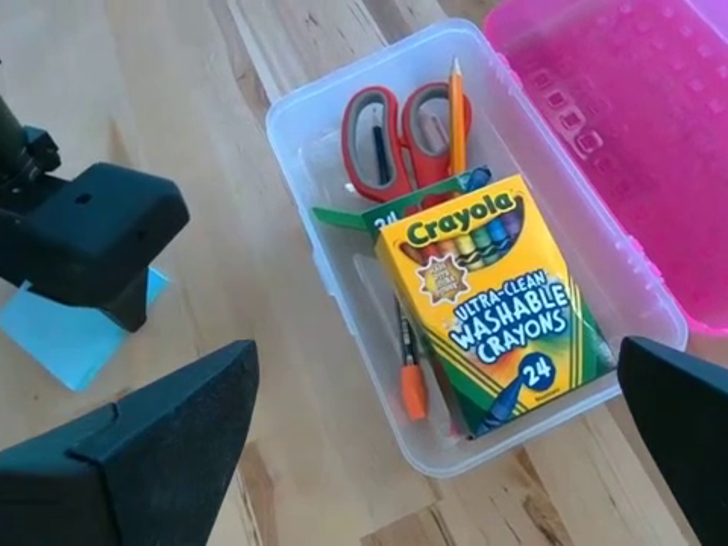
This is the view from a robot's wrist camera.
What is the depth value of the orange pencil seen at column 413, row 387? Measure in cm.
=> 24.0cm or so.
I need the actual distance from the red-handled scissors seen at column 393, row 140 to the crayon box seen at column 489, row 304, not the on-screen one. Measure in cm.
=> 11.8cm or so.
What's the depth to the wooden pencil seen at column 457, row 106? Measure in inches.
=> Looks like 10.5in.
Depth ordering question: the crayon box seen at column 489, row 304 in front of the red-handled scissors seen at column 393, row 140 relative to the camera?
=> yes
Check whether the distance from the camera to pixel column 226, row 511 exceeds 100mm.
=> yes
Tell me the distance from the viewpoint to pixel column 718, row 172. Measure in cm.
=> Roughly 25.1cm.
